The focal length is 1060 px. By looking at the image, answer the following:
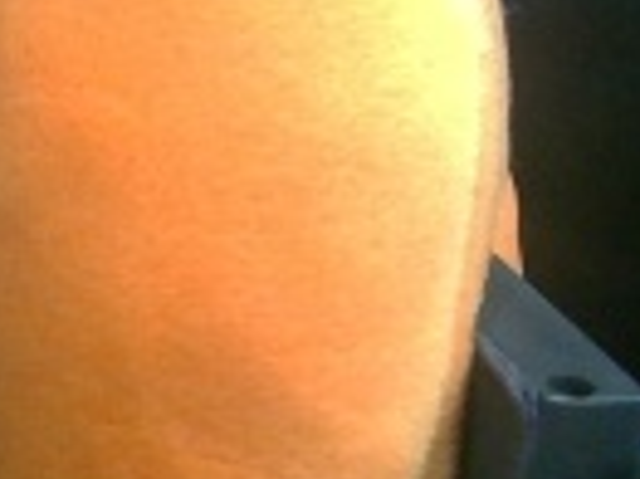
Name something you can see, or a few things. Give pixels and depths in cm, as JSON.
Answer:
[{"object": "orange plush toy", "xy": [178, 290], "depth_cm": 7.7}]

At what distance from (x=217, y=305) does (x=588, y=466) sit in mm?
30

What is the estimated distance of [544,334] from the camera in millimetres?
93

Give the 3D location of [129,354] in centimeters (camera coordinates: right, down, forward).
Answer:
(-1.4, 0.8, 7.7)

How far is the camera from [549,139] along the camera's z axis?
1283mm

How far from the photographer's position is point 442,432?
8.7 cm

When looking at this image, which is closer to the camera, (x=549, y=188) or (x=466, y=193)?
(x=466, y=193)

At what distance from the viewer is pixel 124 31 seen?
0.078 metres

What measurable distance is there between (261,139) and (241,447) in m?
0.023

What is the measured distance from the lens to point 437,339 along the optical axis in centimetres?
8.4

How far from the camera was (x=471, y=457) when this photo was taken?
0.089 meters

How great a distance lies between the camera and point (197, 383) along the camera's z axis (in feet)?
0.255

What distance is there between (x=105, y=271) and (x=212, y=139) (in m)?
0.012

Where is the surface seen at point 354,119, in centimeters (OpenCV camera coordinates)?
(0.2, -0.9, 8.0)

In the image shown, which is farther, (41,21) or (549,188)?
(549,188)

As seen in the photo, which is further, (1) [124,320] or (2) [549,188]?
(2) [549,188]

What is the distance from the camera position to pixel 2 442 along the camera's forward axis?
0.079 metres

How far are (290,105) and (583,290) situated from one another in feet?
4.254
